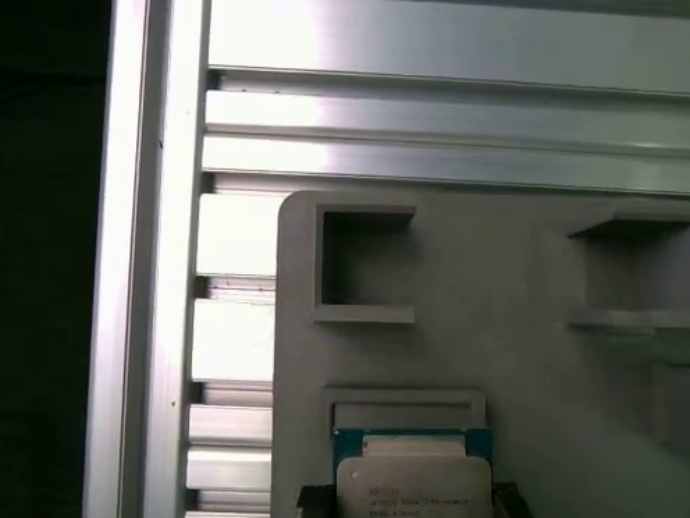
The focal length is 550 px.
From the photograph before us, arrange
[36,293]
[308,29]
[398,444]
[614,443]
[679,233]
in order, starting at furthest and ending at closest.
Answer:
[36,293], [308,29], [614,443], [679,233], [398,444]

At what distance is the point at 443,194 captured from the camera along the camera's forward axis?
207 millimetres

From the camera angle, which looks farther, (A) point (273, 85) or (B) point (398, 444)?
(A) point (273, 85)

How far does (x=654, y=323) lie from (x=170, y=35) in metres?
0.203

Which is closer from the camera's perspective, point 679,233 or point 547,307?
point 679,233

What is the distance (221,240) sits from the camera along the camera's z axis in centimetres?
21.4

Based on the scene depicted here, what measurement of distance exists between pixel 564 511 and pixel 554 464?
1.8 cm

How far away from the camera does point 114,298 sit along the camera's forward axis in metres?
0.212

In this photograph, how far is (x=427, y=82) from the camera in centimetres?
21.8

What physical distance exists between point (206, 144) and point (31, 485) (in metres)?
1.082

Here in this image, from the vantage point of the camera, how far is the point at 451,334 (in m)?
0.202

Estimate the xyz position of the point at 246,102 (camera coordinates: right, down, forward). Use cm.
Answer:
(-3.8, -6.0, 21.9)

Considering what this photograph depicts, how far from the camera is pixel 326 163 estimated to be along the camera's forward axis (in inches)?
8.49

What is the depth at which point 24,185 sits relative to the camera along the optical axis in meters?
1.087

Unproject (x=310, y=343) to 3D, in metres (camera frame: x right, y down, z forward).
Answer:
(-0.012, 0.031, 0.203)

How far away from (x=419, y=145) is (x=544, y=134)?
0.163 ft

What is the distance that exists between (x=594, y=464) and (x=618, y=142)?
0.125m

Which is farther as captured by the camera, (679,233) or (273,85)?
(273,85)

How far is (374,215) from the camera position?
0.568ft

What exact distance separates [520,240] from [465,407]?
0.215 ft

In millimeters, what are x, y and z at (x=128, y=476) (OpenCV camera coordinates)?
(-81, 82, 207)

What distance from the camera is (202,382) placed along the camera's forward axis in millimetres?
212

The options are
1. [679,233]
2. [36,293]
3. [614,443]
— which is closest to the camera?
[679,233]
